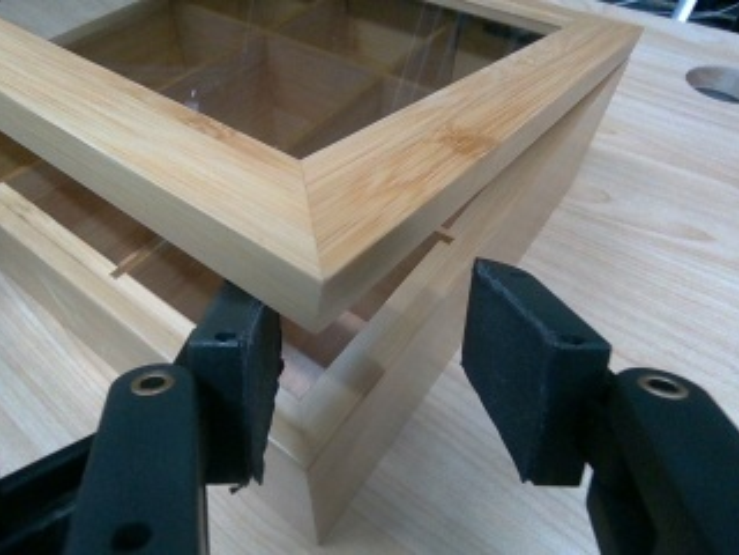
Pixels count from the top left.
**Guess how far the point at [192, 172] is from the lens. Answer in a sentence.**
The point at [192, 172] sits about 8.8 centimeters away.

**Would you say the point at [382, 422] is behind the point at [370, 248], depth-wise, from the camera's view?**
Yes.

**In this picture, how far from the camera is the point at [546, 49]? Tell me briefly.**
About 19.2 centimeters from the camera.

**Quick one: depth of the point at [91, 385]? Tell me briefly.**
19.7 centimeters from the camera.

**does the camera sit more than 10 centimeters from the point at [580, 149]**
Yes.

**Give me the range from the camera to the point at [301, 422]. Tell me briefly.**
11.6 centimeters.

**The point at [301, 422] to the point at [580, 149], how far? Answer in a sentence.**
They're about 20.4 centimeters apart.

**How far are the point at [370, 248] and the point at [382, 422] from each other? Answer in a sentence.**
That's roughly 8.2 centimeters.

